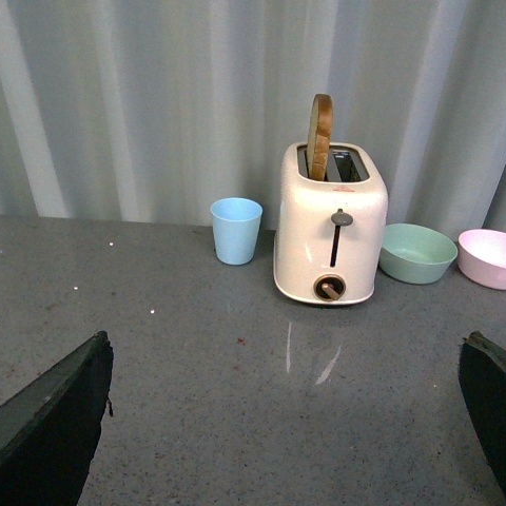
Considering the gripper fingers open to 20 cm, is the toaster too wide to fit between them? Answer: no
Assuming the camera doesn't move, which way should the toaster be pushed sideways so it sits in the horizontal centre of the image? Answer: left
